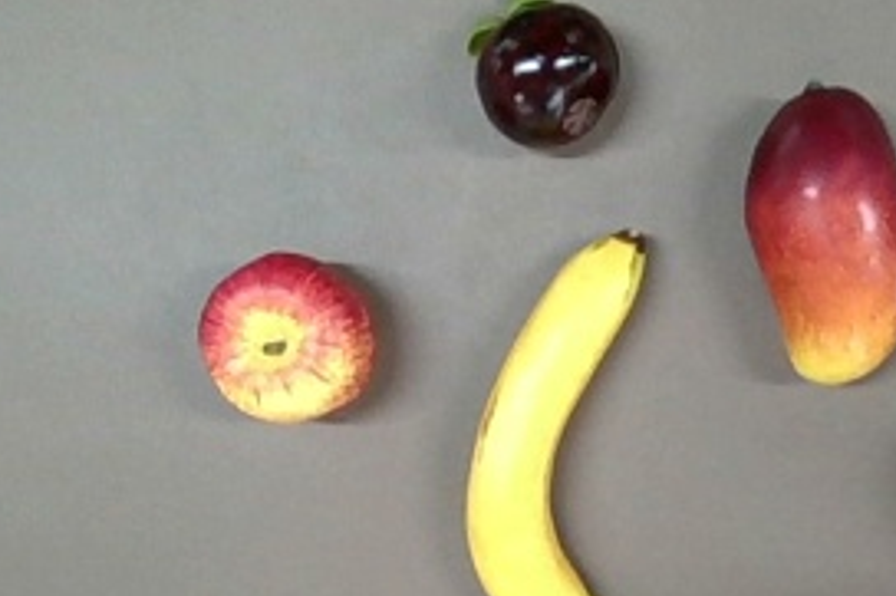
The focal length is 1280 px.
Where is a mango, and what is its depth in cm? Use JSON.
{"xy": [835, 232], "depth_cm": 51.3}
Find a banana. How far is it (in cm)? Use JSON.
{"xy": [551, 442], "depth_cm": 56.3}
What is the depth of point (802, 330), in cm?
53.5
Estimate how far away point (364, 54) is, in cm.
57.3
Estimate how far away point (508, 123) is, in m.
0.537
